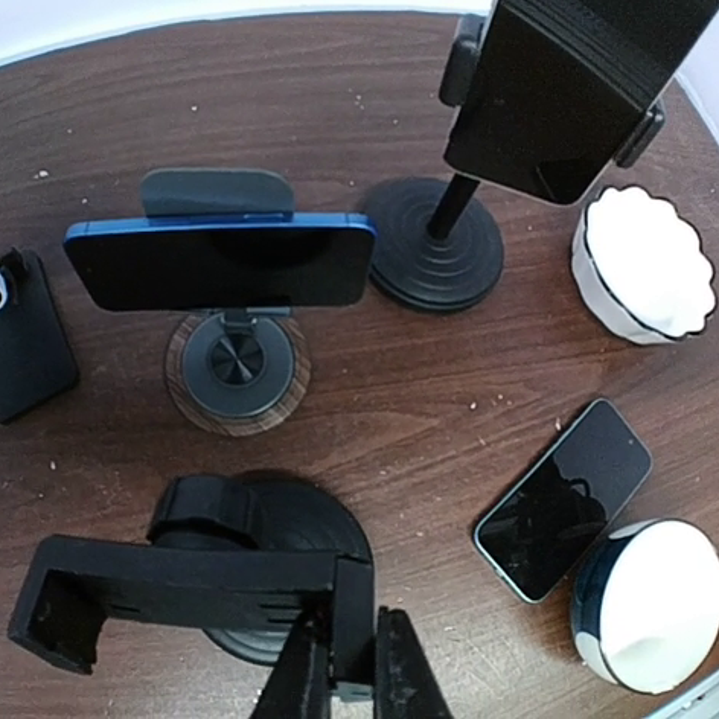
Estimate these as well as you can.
Operator: A rangefinder aimed at the blue phone at (229, 261) accidentally measured the dark phone at (578, 63) instead. Is the resulting reading for the blue phone at (229, 261) too high or too low?
A. too low
B. too high
Robot: A.
Operator: To slide the blue phone at (229, 261) toward the centre of the photo, which side of it should I push, right or left?
A. left
B. right
Robot: A.
Operator: If the dark phone at (578, 63) and the blue phone at (229, 261) swapped places, which one would move rightward in the picture, the dark phone at (578, 63) or the blue phone at (229, 261)?
A. the dark phone
B. the blue phone
Robot: B.
Operator: Which wording, closer to or farther from, turns 'the blue phone at (229, 261) is ___ the lens than the dark phone at (578, 63)' into an incorrect statement?
A. farther from
B. closer to
Robot: B.
Operator: If the photo were rotated a quarter turn clockwise, would the dark phone at (578, 63) end up nearer the top or bottom?
A. bottom
B. top
Robot: A.
